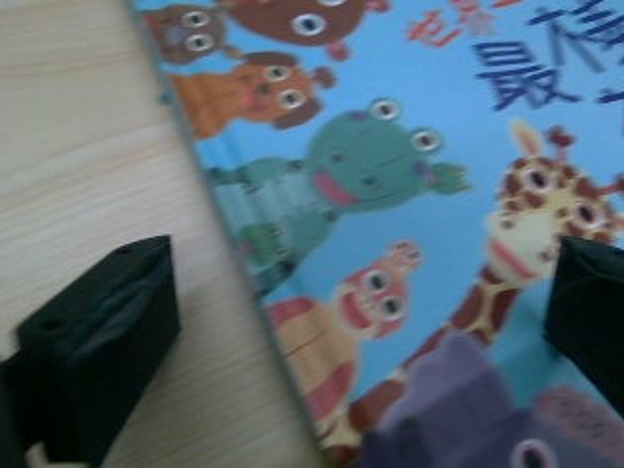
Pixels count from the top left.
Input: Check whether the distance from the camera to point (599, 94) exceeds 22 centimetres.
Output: No
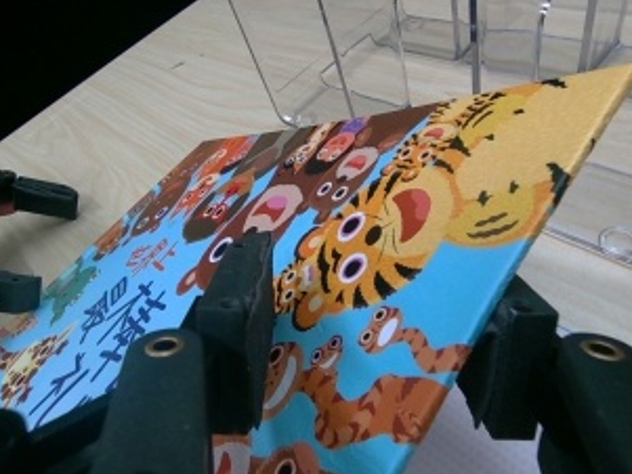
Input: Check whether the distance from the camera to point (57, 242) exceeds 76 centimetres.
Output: No
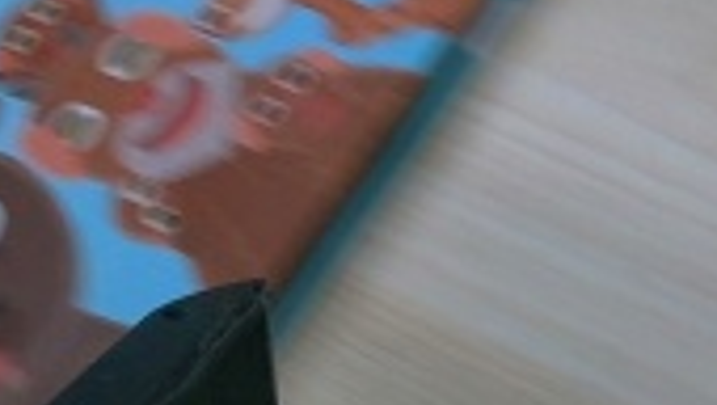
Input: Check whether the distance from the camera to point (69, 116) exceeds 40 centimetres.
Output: No
